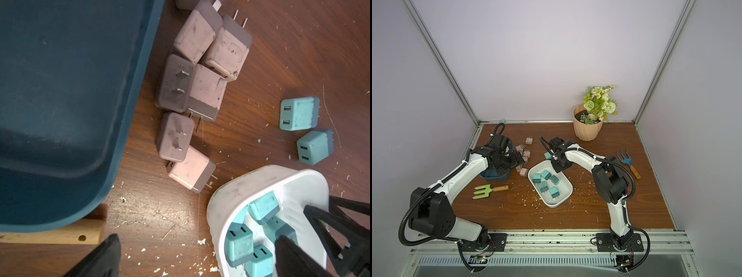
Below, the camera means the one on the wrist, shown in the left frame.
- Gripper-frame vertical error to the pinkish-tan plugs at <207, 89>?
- Up by 6.1 cm.
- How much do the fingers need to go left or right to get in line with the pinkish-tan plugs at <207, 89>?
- Right by 1.2 cm.
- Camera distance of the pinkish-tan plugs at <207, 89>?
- 16.2 cm.
